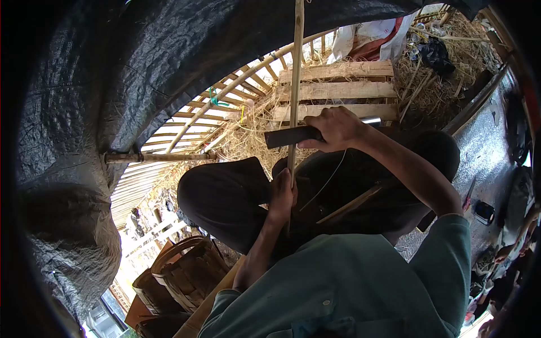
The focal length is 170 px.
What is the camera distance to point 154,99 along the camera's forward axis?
1.459 ft

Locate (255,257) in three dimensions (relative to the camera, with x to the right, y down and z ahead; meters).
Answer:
(-0.061, 0.208, 0.359)

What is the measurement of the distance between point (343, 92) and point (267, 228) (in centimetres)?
68.7

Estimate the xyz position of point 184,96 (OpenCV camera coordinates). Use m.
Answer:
(-0.411, -0.299, 0.600)

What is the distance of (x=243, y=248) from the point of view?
1.219 ft

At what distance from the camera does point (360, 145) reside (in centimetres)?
29.9

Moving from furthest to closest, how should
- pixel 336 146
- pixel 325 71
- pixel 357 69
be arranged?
1. pixel 325 71
2. pixel 357 69
3. pixel 336 146

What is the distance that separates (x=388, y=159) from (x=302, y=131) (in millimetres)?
178

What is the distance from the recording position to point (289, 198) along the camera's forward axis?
0.358 m

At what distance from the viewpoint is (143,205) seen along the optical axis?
1950mm

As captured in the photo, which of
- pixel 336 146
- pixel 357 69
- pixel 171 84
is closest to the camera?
pixel 336 146

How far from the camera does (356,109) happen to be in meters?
0.687

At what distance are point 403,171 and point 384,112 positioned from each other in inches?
19.43

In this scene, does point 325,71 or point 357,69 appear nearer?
point 357,69

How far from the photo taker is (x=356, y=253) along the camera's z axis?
0.265 m

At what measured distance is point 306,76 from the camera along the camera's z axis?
2.620 feet

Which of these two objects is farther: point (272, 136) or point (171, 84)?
point (171, 84)

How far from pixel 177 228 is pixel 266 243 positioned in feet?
5.742

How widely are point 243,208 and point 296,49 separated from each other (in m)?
0.362

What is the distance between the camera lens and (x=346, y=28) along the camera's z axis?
598 millimetres

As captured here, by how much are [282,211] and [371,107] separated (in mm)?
610

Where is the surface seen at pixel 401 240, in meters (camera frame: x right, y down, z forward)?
(0.432, 0.264, 0.477)

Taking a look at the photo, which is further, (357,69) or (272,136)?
(357,69)
